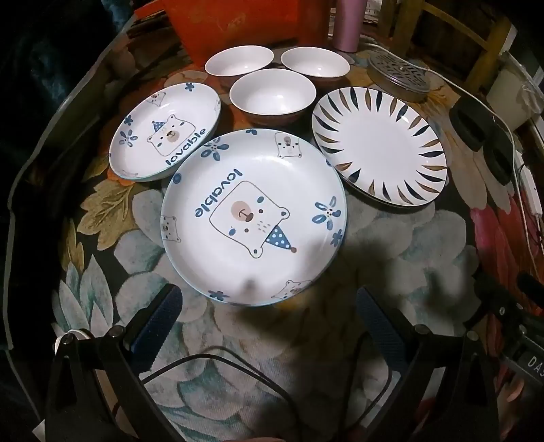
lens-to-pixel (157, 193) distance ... 0.246 m.
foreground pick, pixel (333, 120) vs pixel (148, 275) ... Pixel (148, 275).
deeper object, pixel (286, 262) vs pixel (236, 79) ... Pixel (236, 79).
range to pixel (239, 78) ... 0.248 m.
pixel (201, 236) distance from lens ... 0.217 m.
